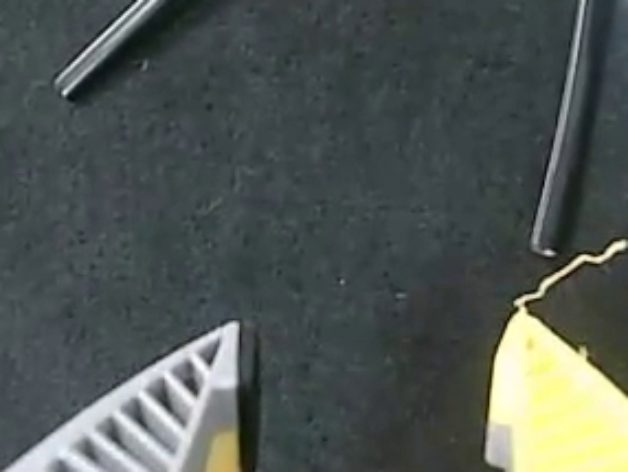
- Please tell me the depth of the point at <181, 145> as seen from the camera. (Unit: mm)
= 170
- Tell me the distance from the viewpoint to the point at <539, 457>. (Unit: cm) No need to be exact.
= 11
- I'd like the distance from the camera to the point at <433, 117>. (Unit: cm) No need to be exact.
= 16
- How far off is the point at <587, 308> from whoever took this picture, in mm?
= 150
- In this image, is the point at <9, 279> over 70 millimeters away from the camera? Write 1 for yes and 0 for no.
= 1
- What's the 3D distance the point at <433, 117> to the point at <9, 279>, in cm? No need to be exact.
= 8
